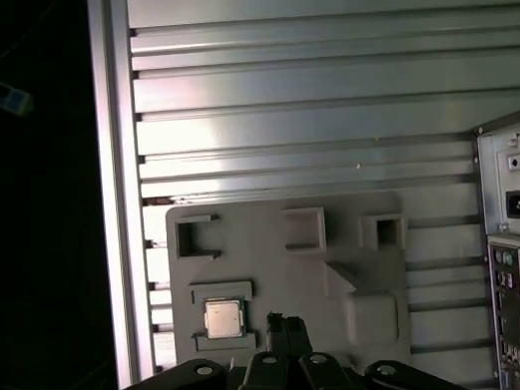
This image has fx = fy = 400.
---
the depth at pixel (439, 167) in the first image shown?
It's about 37.0 cm away.

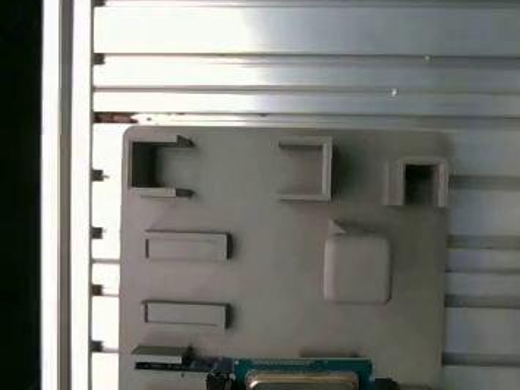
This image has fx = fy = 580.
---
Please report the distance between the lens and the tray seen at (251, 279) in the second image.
Around 38.7 cm.

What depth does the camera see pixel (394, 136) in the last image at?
38.1 cm from the camera.

